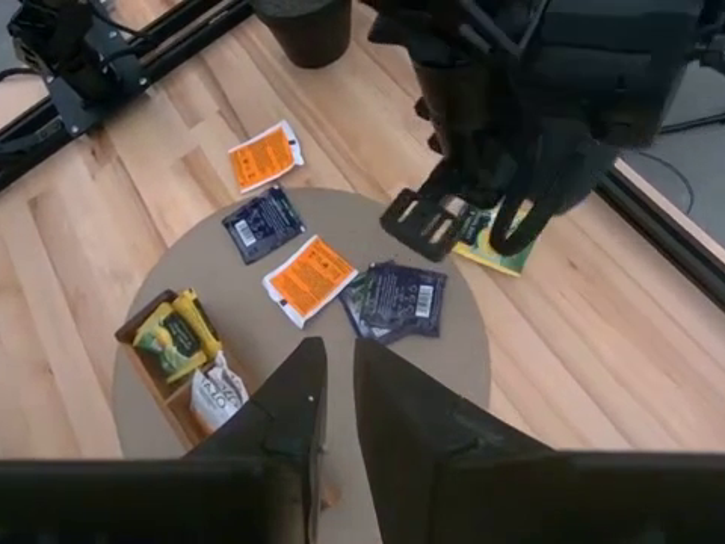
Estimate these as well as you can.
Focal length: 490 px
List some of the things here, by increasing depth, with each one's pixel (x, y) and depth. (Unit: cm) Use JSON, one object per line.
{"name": "yellow tea packet", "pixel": [188, 304], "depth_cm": 44.3}
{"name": "yellow tea packet", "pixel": [165, 334], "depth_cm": 46.0}
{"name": "dark blue tea packet", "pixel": [397, 296], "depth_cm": 46.9}
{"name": "dark blue tea packet", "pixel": [352, 299], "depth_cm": 48.3}
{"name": "orange tea packet", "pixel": [314, 274], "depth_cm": 50.0}
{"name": "round gray mat", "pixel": [252, 328], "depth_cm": 50.3}
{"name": "black cup", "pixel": [313, 34], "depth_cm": 52.6}
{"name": "dark blue tea packet", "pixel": [263, 224], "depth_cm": 53.3}
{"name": "orange tea packet", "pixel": [271, 154], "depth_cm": 56.1}

